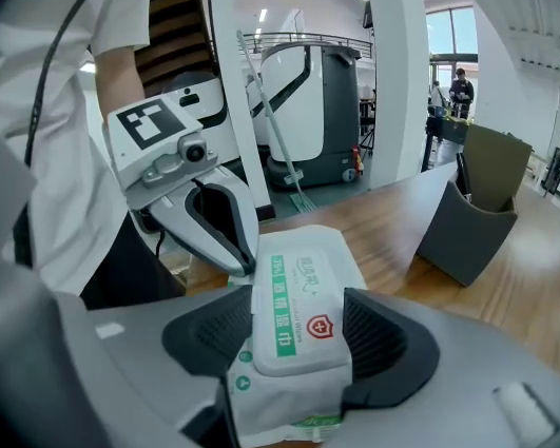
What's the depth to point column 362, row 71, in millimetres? The camera is 3382 mm from point column 362, row 71.
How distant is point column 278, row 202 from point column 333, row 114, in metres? The distance is about 0.732 m.
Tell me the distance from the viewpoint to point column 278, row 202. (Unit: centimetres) 112.0 cm, roughly.
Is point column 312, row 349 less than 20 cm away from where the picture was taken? yes
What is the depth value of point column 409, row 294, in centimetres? 13.5 cm, roughly.
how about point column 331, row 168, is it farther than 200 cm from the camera no
